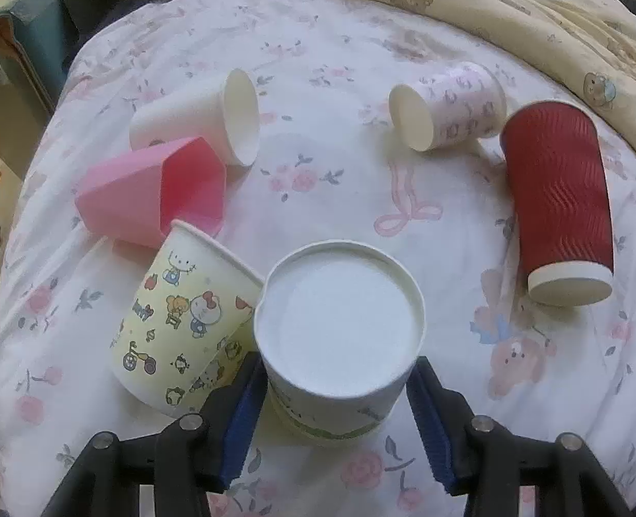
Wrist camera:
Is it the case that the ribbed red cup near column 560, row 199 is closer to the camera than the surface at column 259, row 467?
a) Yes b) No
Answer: b)
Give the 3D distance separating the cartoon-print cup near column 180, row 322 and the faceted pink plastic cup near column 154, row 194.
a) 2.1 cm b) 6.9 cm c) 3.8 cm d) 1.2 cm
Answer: b)
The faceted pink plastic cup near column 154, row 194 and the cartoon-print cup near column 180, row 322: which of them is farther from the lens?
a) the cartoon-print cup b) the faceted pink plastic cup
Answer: b)
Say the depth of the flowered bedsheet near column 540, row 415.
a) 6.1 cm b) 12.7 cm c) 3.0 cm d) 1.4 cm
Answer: b)
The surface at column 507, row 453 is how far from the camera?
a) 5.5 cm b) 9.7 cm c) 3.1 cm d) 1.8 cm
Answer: a)
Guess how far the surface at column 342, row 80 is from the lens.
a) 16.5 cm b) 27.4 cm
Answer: b)
